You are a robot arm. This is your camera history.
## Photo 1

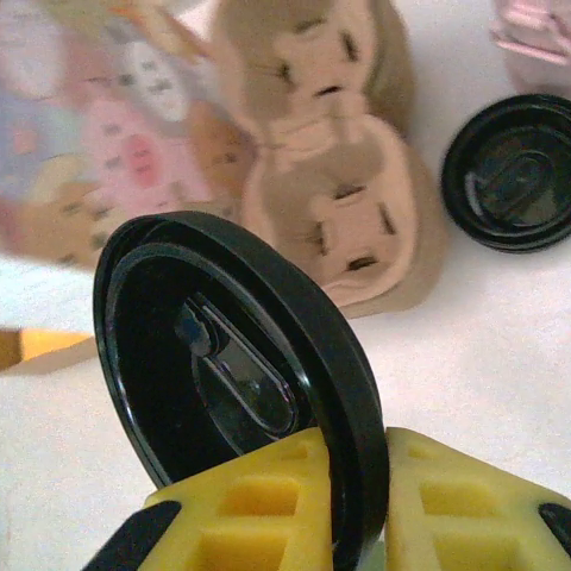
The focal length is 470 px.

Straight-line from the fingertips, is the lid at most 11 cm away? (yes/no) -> no
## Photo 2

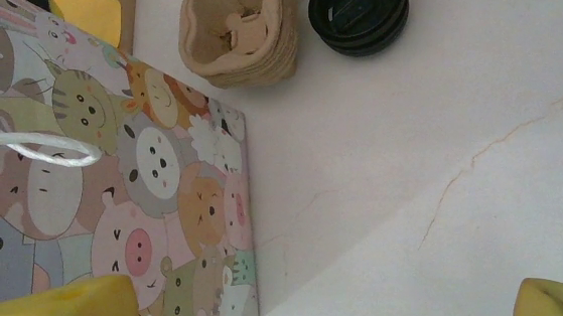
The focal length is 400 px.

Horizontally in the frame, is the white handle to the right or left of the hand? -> left
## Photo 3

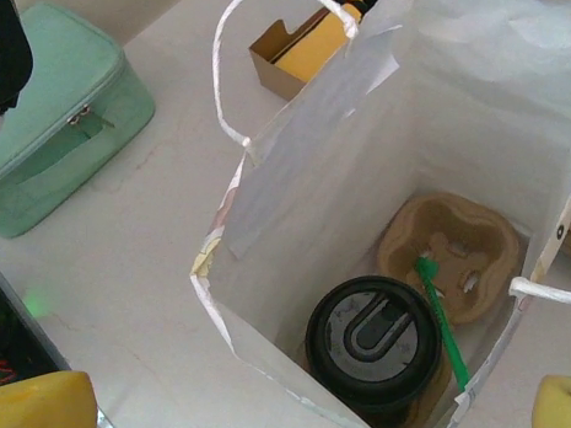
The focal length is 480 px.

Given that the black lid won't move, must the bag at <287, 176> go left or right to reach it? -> right
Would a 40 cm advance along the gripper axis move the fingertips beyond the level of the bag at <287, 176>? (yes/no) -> yes
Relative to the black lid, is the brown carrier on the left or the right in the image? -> right
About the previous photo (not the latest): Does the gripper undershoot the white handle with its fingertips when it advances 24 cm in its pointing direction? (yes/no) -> no
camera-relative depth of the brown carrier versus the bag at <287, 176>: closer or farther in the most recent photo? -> farther
